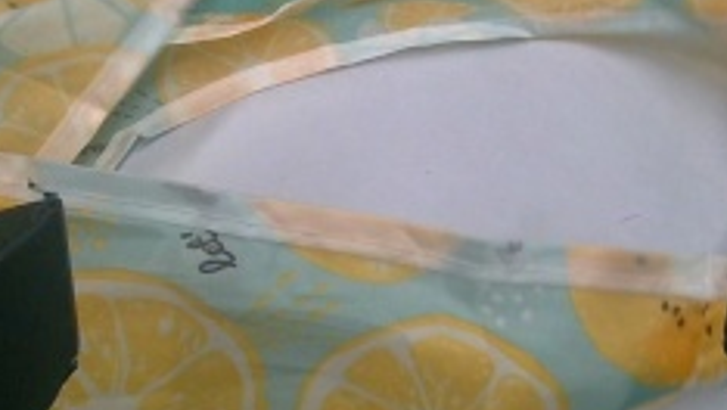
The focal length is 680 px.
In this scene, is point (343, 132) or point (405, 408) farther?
point (343, 132)

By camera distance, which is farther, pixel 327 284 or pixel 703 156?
pixel 703 156

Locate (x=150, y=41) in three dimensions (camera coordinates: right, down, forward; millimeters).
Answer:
(-62, -47, 192)

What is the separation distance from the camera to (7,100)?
175 mm

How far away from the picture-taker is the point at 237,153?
0.174m

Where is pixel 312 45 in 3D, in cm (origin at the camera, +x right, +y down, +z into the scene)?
(-1.6, -4.8, 20.0)

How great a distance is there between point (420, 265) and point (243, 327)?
1.69 inches

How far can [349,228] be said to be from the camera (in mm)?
160

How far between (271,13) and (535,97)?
8.4cm

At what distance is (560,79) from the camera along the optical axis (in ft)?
0.678

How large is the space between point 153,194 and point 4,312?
87 millimetres

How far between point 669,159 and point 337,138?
9.5 centimetres

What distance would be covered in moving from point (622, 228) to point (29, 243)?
147mm

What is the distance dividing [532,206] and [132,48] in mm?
120

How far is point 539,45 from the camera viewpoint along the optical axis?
0.214m

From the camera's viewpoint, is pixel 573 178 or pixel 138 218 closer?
pixel 138 218

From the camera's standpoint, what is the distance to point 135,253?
0.145 meters

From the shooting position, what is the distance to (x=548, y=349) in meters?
0.149

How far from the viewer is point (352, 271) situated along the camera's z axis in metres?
0.152

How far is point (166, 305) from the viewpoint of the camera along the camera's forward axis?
0.453 feet

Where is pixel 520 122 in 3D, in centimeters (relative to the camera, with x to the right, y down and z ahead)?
(4.5, -2.4, 19.5)
